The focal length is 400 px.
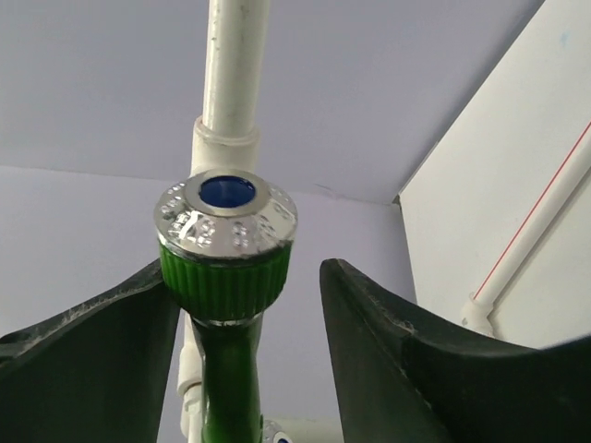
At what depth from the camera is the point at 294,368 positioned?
736mm

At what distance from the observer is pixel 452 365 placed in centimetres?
6.3

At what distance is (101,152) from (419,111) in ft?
1.995

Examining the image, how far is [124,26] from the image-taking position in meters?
0.534

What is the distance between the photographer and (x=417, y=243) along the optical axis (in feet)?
2.623

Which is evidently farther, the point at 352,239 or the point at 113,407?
the point at 352,239

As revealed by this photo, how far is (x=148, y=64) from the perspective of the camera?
1.937 feet

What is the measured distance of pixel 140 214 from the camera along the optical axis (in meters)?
0.815

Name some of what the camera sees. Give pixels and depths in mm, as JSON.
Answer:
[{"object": "green faucet", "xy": [224, 278], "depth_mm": 91}]

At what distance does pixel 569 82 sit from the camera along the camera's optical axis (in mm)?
483

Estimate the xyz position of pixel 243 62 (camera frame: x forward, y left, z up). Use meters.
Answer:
(0.161, 0.022, 0.065)

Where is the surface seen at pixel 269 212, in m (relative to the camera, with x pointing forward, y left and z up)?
(0.098, 0.007, 0.002)

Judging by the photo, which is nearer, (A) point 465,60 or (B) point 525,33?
(B) point 525,33

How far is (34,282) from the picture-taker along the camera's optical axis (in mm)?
703

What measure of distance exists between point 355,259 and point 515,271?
383 mm

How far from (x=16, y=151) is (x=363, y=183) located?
0.724 metres

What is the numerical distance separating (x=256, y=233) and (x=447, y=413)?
0.052 metres
